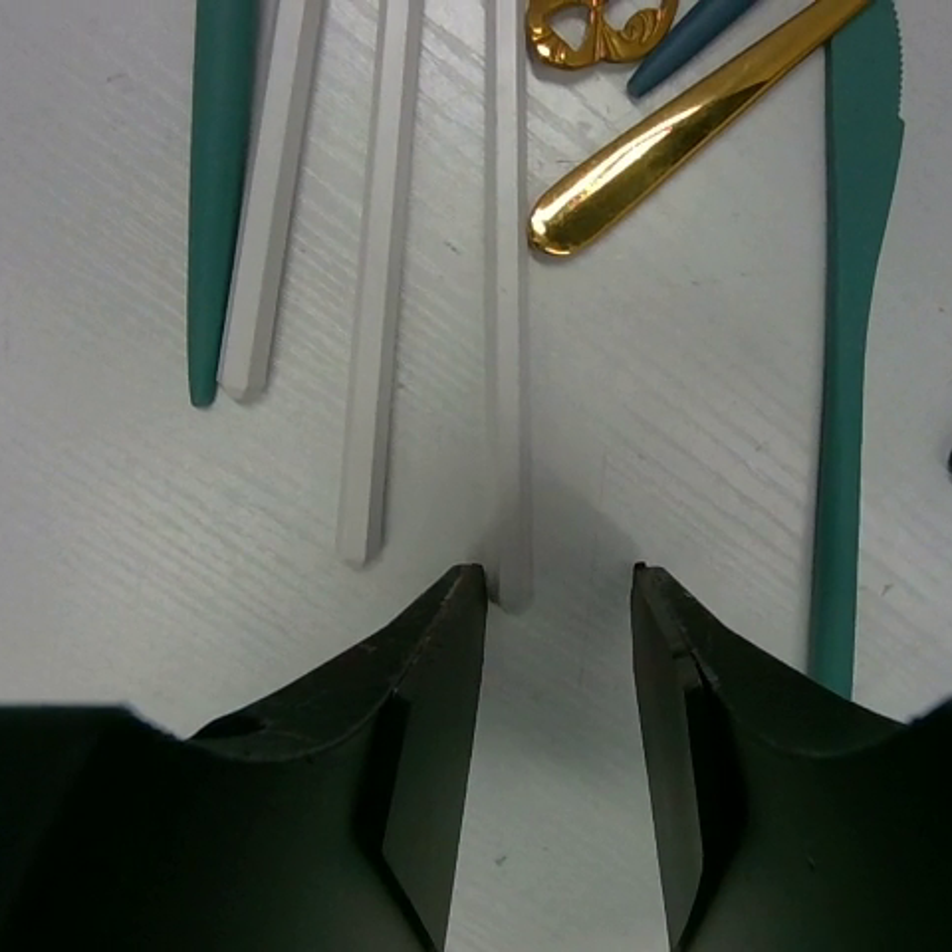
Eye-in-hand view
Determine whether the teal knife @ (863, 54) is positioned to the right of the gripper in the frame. yep
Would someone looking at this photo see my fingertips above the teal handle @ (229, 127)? nope
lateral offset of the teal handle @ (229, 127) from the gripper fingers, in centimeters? left: 5.5 cm
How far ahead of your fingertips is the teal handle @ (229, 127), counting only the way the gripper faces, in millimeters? ~46 mm
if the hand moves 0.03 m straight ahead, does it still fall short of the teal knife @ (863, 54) yep
